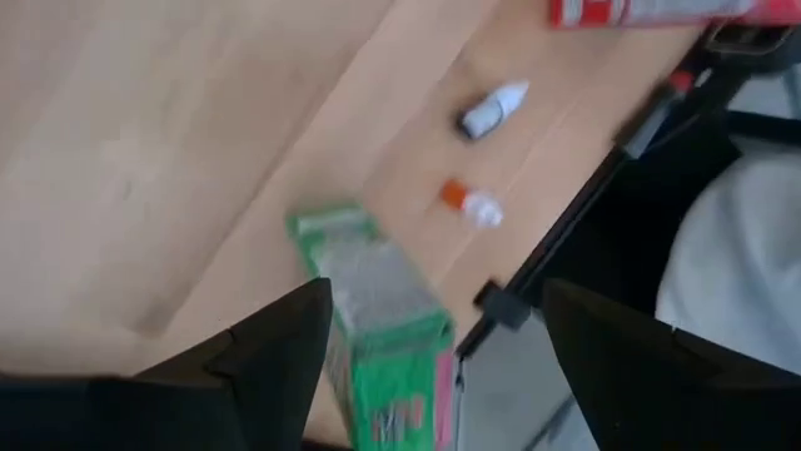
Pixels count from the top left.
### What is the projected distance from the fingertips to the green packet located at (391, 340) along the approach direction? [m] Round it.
0.02 metres

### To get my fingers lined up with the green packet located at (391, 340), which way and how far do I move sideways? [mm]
Left 14 millimetres

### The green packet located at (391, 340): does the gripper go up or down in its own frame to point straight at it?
Down

